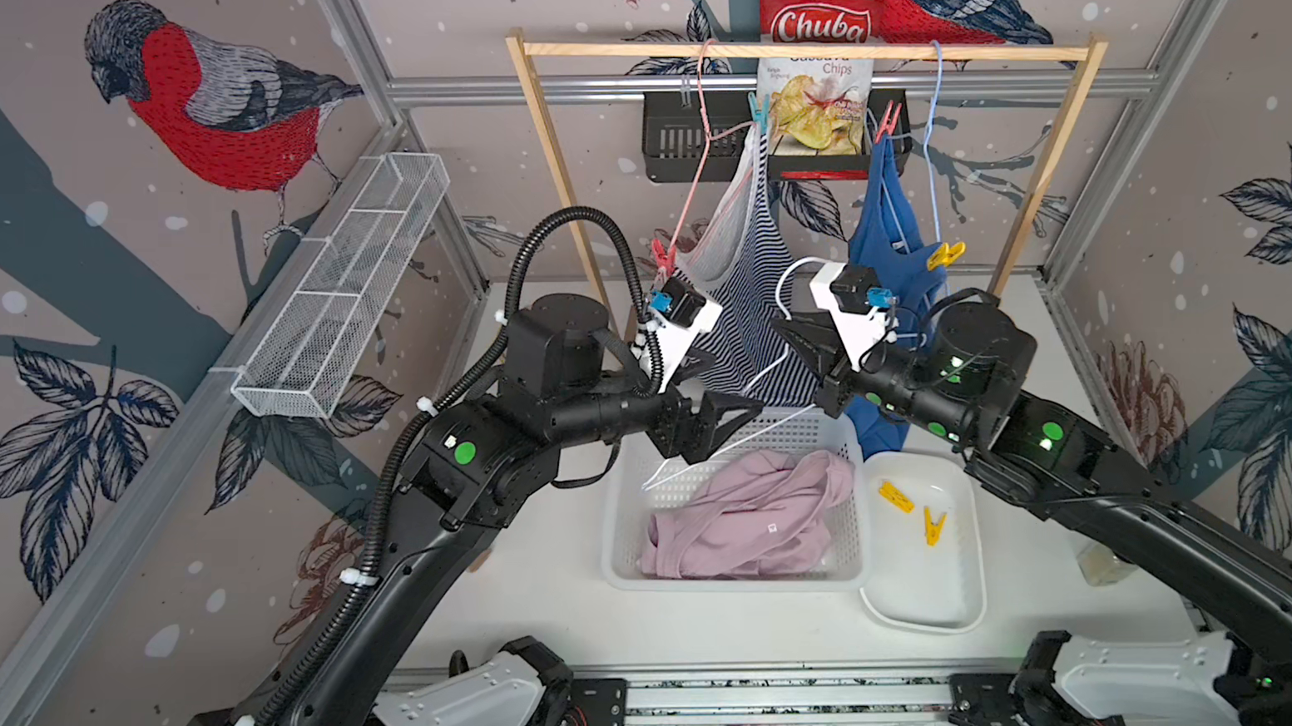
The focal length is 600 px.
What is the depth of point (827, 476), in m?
0.830
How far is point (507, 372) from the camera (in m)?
0.447
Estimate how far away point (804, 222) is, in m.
1.217
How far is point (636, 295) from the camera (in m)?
0.490
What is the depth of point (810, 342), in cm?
54.5
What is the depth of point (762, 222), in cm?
93.3
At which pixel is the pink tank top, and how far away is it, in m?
(769, 509), 0.861 m
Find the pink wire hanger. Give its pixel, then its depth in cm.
(705, 144), 69.7 cm
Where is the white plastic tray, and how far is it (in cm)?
(919, 511), 91.8 cm
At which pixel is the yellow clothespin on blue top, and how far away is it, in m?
(945, 258), 0.642 m
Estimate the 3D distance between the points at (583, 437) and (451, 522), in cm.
11.9
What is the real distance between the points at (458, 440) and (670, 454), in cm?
17.3
